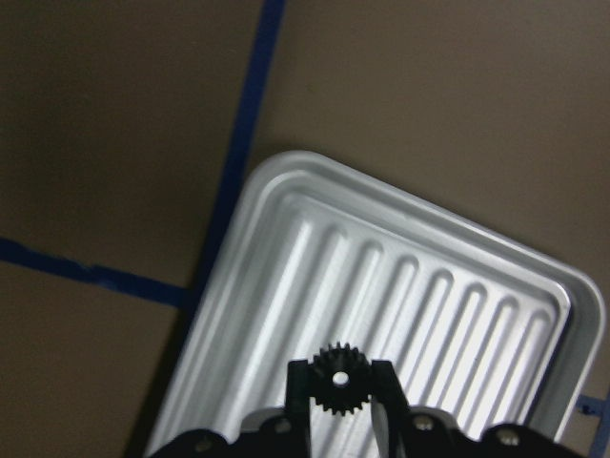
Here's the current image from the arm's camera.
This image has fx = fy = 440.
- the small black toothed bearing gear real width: 20 mm
